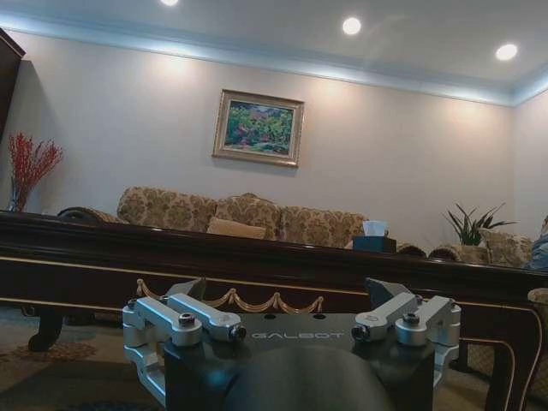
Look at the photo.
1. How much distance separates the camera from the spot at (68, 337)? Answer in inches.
Measured from the camera, the spot at (68, 337) is 63 inches away.
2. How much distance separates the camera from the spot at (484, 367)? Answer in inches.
Measured from the camera, the spot at (484, 367) is 62 inches away.
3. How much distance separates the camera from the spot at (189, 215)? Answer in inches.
Measured from the camera, the spot at (189, 215) is 104 inches away.
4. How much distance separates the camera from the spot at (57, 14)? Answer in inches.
Measured from the camera, the spot at (57, 14) is 121 inches away.
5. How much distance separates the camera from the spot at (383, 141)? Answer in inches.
Measured from the camera, the spot at (383, 141) is 129 inches away.
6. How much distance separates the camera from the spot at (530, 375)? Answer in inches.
Measured from the camera, the spot at (530, 375) is 35 inches away.
